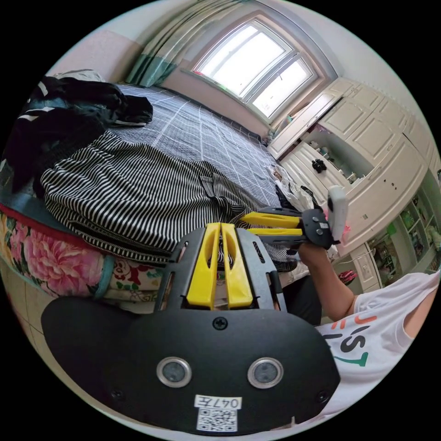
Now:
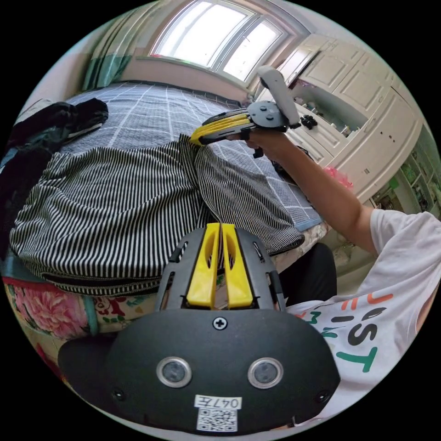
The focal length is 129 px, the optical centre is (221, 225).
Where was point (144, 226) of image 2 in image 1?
[177, 218]
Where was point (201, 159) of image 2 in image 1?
[223, 181]
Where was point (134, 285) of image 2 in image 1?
[162, 258]
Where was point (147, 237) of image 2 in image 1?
[177, 226]
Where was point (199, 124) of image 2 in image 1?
[224, 151]
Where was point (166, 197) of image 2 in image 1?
[195, 202]
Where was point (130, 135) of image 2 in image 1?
[169, 144]
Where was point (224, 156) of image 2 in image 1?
[240, 183]
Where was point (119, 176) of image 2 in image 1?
[161, 174]
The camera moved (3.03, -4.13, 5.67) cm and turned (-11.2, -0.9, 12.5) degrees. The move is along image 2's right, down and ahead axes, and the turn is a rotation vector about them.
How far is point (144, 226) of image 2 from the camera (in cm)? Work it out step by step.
Same point in image 1: (177, 218)
Lens distortion: too large to triangulate
Depth ≈ 17.0 cm
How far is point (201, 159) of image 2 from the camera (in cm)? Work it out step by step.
Same point in image 1: (223, 181)
Lens distortion: too large to triangulate
Depth ≈ 29.5 cm
